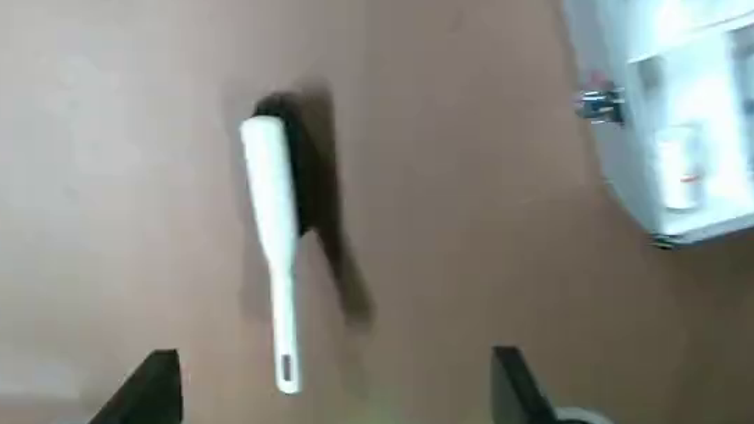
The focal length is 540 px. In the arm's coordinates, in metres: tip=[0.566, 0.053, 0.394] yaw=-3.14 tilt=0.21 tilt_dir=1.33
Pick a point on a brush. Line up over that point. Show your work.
Brush: pixel (273, 232)
Where the gripper would land: (382, 95)
Gap right in the picture ≈ -0.104 m
Gap up in the picture ≈ -0.125 m
Picture right, in the arm's axes = (cos(yaw), sin(yaw)) = (cos(-3.14), sin(-3.14)) = (-1.000, -0.002)
Picture up, in the arm's axes = (-sin(yaw), cos(yaw)) = (0.002, -1.000)
Move = gap right × picture right + gap up × picture up = -0.104 × (-1.000, -0.002) + (-0.125) × (0.002, -1.000) = (0.104, 0.125) m
New position = tip + move = (0.566, 0.053) + (0.104, 0.125) = (0.670, 0.178) m
Length of the move = √(0.104² + 0.125²) = 0.163 m
Lined up already (within 0.02 m)? 0.163 ≥ 0.02, so no
